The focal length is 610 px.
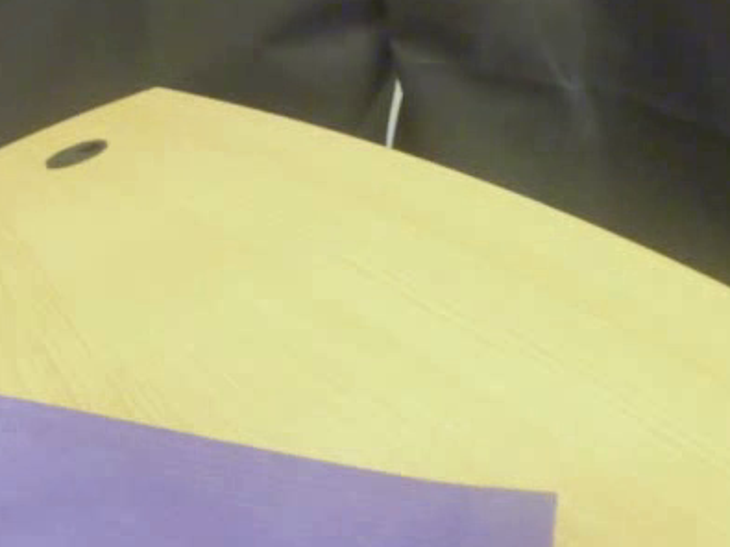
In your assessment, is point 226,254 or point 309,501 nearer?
point 309,501

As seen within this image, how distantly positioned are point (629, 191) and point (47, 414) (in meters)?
0.488

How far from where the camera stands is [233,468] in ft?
0.576

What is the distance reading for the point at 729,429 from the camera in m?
0.176

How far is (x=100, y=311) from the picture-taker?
0.253 metres

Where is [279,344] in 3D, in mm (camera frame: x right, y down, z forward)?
(-33, 31, 226)

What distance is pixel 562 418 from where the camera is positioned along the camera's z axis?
7.36 inches

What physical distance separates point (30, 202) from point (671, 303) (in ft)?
1.303

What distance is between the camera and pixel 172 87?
59.7 cm

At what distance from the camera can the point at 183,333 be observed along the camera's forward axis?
9.27 inches

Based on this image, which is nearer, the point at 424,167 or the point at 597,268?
the point at 597,268

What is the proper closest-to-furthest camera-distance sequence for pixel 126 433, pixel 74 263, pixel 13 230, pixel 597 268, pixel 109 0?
pixel 126 433 < pixel 597 268 < pixel 74 263 < pixel 13 230 < pixel 109 0

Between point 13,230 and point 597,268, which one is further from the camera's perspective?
point 13,230

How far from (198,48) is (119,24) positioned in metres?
0.094

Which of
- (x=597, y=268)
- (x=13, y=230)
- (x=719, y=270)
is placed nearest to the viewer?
(x=597, y=268)

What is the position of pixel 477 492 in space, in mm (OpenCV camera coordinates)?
(34, 74, 164)

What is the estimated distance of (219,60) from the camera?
59.2 centimetres

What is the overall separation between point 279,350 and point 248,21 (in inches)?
19.62

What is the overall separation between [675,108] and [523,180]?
0.177 metres

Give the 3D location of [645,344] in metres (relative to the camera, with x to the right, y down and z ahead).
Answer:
(0.111, 0.028, 0.216)

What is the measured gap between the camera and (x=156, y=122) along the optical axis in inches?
18.77

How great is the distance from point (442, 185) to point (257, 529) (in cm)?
23.9

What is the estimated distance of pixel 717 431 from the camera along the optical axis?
175 mm
